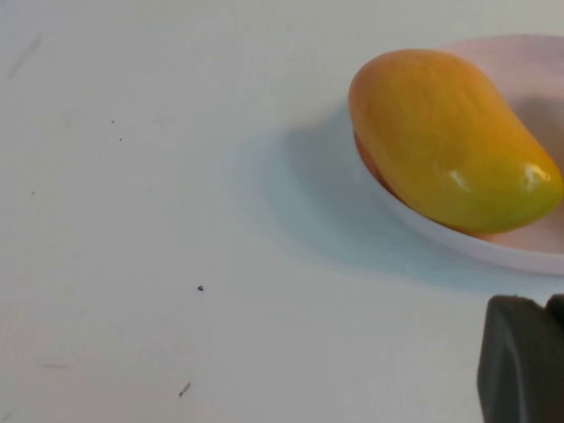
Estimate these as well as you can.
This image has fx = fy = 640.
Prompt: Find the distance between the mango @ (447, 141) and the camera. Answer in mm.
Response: 265 millimeters.

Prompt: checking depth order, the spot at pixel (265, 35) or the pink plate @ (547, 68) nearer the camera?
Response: The pink plate @ (547, 68).

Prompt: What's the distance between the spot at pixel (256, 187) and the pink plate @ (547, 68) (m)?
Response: 0.19 meters.

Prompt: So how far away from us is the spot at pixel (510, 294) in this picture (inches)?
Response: 11 inches.

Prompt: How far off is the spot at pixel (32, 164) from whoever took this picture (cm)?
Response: 37 centimeters.

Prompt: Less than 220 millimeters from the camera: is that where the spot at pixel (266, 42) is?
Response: No.

